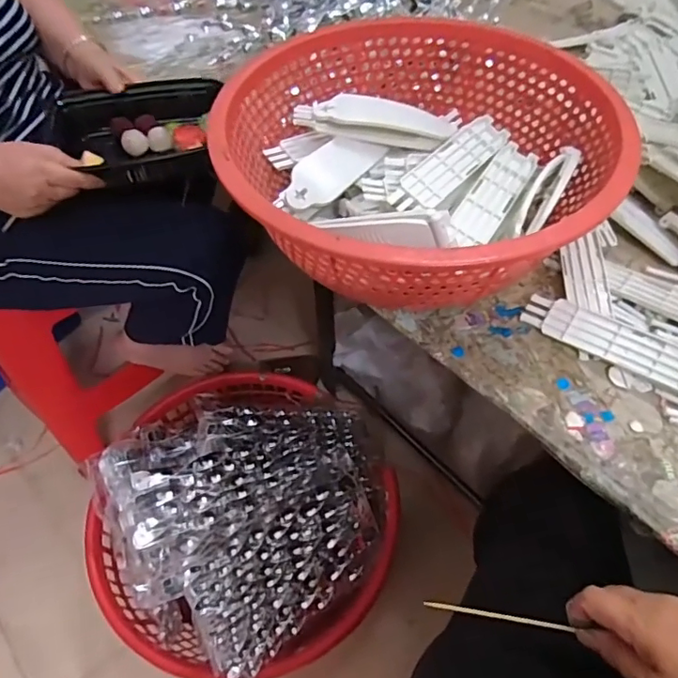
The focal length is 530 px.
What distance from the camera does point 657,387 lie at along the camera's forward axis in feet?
1.534

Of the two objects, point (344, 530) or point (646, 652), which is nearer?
point (646, 652)

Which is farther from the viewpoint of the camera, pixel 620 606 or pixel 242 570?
pixel 242 570

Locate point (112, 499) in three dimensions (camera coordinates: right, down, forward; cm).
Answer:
(-36.2, 25.6, 84.4)

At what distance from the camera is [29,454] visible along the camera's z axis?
1.241 m

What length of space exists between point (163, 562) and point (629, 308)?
2.221 ft

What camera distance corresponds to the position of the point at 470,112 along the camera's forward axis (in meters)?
0.652

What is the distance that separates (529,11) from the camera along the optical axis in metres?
0.952

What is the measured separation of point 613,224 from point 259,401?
694 mm

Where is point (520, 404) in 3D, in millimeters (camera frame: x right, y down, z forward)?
(163, 58, 473)

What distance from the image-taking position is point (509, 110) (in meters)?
0.623

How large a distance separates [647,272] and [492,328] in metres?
0.191

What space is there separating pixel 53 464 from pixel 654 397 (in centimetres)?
124.4

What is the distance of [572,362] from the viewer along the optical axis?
1.624ft

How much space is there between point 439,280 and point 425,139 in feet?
0.779

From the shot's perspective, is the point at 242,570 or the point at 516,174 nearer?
the point at 516,174

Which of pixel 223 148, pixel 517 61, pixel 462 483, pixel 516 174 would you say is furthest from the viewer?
pixel 462 483

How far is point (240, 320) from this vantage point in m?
1.410

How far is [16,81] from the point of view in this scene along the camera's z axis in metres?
0.722

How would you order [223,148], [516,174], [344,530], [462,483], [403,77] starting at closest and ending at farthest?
[223,148], [516,174], [403,77], [344,530], [462,483]

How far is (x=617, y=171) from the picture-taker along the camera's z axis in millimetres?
431

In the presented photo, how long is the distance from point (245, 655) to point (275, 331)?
0.851m

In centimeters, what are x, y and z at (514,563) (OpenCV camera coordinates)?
(17.6, 22.6, 53.1)
